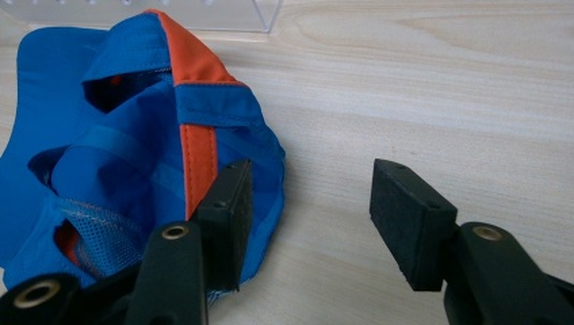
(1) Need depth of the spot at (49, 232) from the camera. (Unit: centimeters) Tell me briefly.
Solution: Roughly 15.6 cm.
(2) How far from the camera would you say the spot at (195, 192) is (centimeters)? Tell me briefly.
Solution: 9.7 cm or so.
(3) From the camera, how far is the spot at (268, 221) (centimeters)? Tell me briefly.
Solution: The spot at (268, 221) sits about 15.8 cm away.
